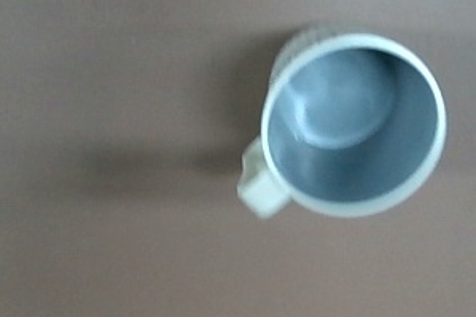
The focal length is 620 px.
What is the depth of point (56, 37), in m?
0.366
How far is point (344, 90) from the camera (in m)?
0.356
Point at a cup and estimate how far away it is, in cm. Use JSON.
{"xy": [352, 137], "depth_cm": 36.5}
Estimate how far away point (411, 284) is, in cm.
40.7
